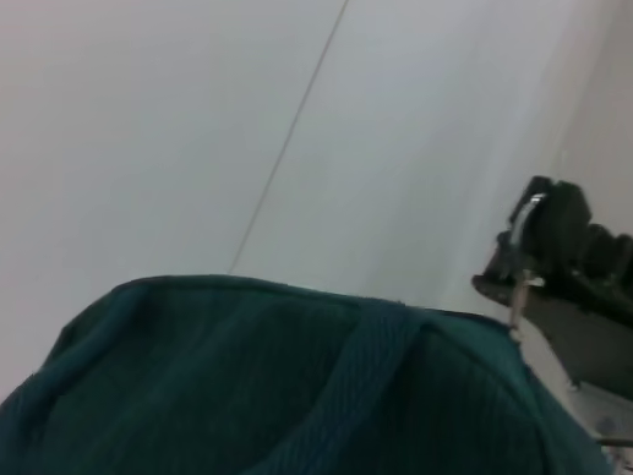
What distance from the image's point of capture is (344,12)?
0.693 meters

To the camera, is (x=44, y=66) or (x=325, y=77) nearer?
(x=44, y=66)

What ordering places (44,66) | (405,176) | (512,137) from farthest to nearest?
(512,137) → (405,176) → (44,66)

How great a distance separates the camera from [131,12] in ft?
1.608

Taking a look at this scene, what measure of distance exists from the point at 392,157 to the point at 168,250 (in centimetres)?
36.5

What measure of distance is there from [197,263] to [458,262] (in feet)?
2.276

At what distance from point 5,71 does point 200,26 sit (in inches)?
6.32

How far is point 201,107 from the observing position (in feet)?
1.907

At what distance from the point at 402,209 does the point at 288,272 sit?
0.241 m

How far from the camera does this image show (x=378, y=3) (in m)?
0.735

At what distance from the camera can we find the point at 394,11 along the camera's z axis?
766mm

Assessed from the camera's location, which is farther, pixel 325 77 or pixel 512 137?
pixel 512 137

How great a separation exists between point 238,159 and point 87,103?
0.590ft

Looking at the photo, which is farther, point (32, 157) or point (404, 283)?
point (404, 283)

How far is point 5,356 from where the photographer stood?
51.5 centimetres

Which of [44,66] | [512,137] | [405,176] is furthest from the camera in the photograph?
[512,137]

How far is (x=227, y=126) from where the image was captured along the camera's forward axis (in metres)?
0.617

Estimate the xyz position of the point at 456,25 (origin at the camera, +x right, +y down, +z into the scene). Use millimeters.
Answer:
(163, -249, 893)

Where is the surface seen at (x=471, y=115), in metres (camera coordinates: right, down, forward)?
(0.214, -0.168, 1.048)

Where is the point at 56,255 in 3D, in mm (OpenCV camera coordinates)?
(-182, 12, 517)

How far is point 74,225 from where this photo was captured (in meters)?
0.520

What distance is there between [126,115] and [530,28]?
2.491 feet

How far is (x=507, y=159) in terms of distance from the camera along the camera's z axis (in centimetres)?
126.1
